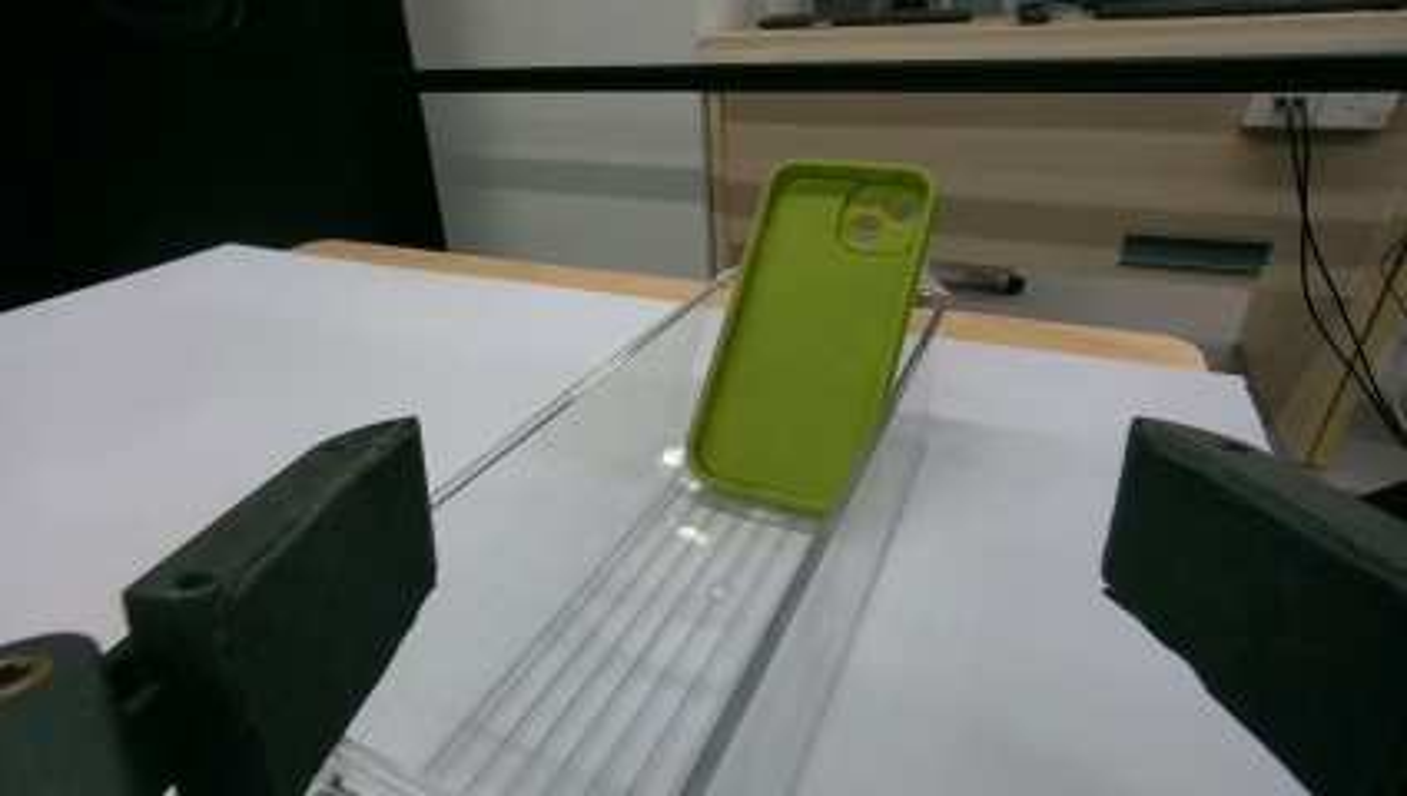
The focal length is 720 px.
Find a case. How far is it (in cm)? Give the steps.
Pixel: (814, 333)
Edge pixels: (762, 503), (866, 164)
Span in the image = sqrt((866 - 762)^2 + (503 - 164)^2) = 355 px
Physical span ≈ 15.3 cm
Distance from the camera = focal length * physical span / span in the image = 720 * 15.3 / 355 = 31.0 cm
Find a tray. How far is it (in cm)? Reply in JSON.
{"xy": [665, 648], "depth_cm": 22.8}
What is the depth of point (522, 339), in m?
0.452
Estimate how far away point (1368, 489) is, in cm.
128.1
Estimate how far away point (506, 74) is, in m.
1.288
